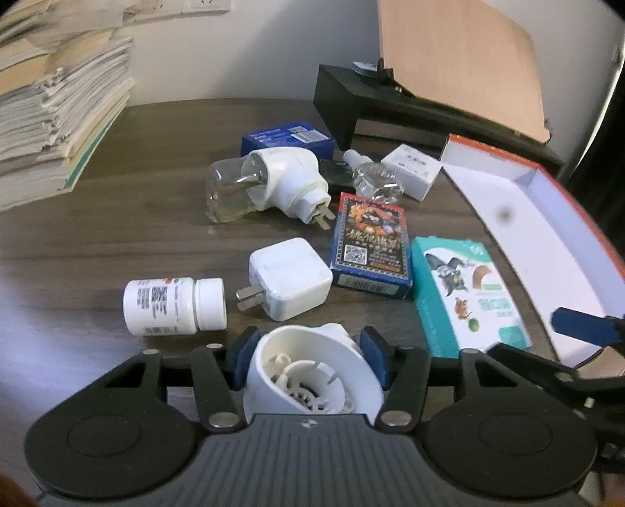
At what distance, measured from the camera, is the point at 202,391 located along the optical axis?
7.1cm

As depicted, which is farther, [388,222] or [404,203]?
[404,203]

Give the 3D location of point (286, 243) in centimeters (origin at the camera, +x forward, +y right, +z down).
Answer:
(18.3, -1.5, -1.4)

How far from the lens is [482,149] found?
0.361m

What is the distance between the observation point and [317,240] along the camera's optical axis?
23.2 cm

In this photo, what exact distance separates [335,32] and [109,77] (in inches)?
14.72

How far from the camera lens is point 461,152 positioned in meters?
0.361

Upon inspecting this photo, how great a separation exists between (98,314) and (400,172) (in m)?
0.302

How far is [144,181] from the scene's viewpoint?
253 millimetres

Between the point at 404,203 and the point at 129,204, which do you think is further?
the point at 404,203

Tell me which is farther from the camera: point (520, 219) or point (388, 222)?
point (520, 219)

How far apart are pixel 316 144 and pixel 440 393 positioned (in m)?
0.250

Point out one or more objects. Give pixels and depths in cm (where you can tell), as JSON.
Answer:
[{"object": "white round plastic housing", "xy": [312, 374], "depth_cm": 11.1}, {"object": "white box", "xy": [414, 167], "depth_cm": 29.4}, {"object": "white charger", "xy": [289, 278], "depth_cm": 16.6}, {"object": "blue card box", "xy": [371, 246], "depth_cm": 20.7}, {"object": "clear bottle", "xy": [375, 179]}, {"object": "white pill bottle", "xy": [171, 305], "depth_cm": 13.5}]

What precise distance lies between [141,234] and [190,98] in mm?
367

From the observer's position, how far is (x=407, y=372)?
81 millimetres

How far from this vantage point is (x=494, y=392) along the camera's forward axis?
0.062m

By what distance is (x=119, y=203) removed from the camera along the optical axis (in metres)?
0.227

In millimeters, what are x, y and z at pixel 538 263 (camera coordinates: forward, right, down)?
(267, 268, -4)
